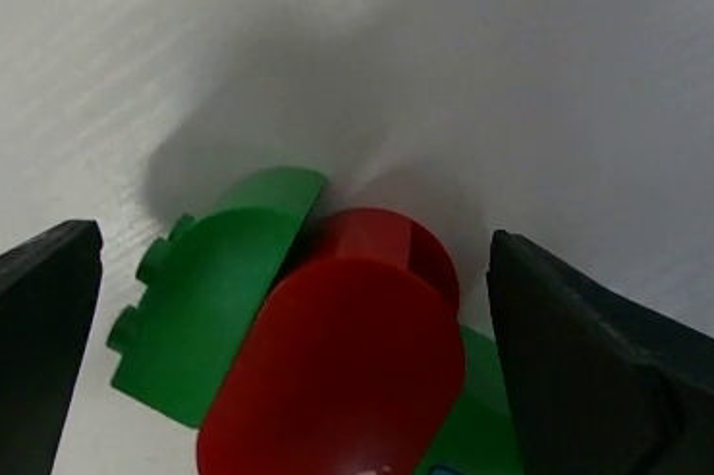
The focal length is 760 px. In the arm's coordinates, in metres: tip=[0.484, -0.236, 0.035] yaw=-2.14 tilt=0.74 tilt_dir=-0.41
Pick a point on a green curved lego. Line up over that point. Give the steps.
Green curved lego: at (201, 300)
Spot straight below the gripper: (289, 246)
Error right in the picture ~ -0.013 m
Error up in the picture ~ -0.007 m
Picture right, in the arm's axes = (cos(yaw), sin(yaw)) = (cos(-2.14), sin(-2.14)) = (-0.539, -0.842)
Picture up, in the arm's axes = (-sin(yaw), cos(yaw)) = (0.842, -0.539)
Move = error right * picture right + error up * picture up = -0.013 * (-0.539, -0.842) + (-0.007) * (0.842, -0.539) = (0.001, 0.015) m
Goal = tip + move = (0.484, -0.236) + (0.001, 0.015) = (0.485, -0.221) m
Length of the move = sqrt(0.001**2 + 0.015**2) = 0.015 m
Already lined up (within 0.02 m)? 0.015 < 0.02, so yes
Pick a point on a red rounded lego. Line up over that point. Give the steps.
Red rounded lego: at (330, 396)
Spot straight below the gripper: (289, 246)
Error right in the picture ~ 0.012 m
Error up in the picture ~ -0.020 m
Picture right, in the arm's axes = (cos(yaw), sin(yaw)) = (cos(-2.14), sin(-2.14)) = (-0.539, -0.842)
Picture up, in the arm's axes = (-sin(yaw), cos(yaw)) = (0.842, -0.539)
Move = error right * picture right + error up * picture up = 0.012 * (-0.539, -0.842) + (-0.020) * (0.842, -0.539) = (-0.023, 0.001) m
Goal = tip + move = (0.484, -0.236) + (-0.023, 0.001) = (0.461, -0.235) m
Length of the move = sqrt((-0.023)**2 + 0.001**2) = 0.023 m
Already lined up (within 0.02 m)? 0.023 >= 0.02, so no
